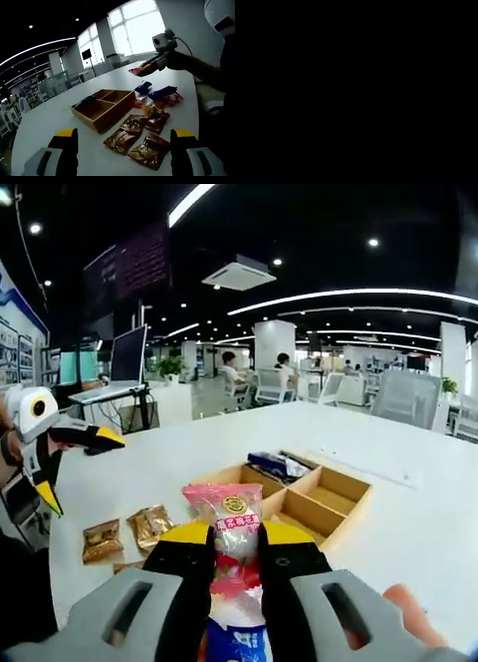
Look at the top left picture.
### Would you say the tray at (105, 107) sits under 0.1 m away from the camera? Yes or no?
No.

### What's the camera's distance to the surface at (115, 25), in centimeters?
Roughly 250.6 cm.

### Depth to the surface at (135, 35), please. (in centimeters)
Roughly 230.2 cm.

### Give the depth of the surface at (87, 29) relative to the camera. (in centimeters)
Roughly 330.4 cm.

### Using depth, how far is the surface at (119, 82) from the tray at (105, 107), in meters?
Roughly 0.369 m.

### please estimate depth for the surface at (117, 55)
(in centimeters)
Roughly 240.0 cm.

